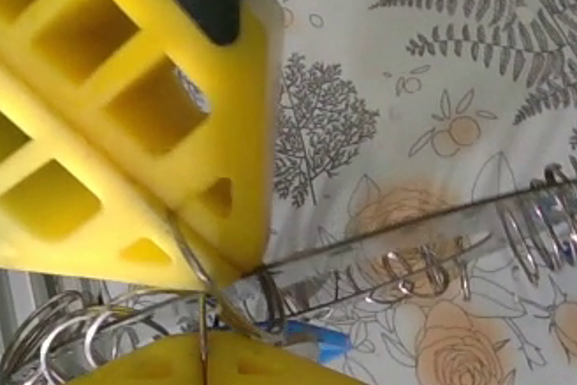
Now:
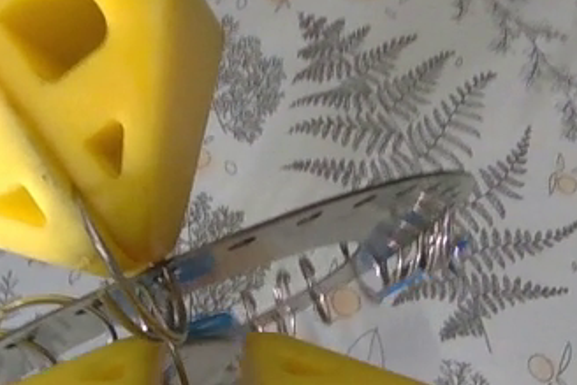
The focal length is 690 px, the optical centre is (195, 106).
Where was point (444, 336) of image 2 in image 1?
[575, 144]
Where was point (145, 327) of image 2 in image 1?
moved
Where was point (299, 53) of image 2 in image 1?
out of view
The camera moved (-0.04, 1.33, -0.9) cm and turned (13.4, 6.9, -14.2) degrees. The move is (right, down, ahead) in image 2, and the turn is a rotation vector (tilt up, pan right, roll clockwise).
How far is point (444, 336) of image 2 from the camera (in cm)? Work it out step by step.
Match in image 1: (575, 144)
Lens distortion: small
Corrected for the turn = (575, 144) rotated by (-13.4, -6.9, 14.2) degrees = (451, 387)
Shift in y = 387 - 336 = 51 px
Pixels from centre = 387 - 106 = 281 px
Depth = (focal length * move down - pixels from centre * move ahead) / shift = (690 * 1.33 - 281 * (-0.9)) / 51 = (917.7 - (-252.9)) / 51 = 1170.6 / 51 = 23.0 cm
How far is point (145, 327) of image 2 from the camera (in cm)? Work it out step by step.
Match in image 1: it moved, so can't triangulate
Depth: about 9.2 cm
